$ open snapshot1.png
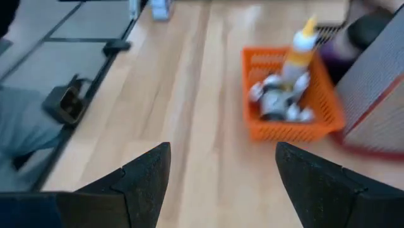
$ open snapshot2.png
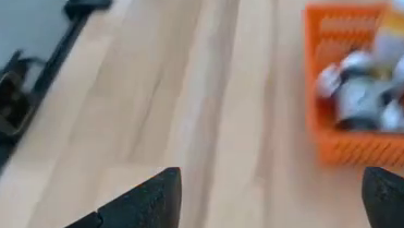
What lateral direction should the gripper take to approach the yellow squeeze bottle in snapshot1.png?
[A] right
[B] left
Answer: A
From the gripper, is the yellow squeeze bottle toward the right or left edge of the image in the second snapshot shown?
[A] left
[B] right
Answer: B
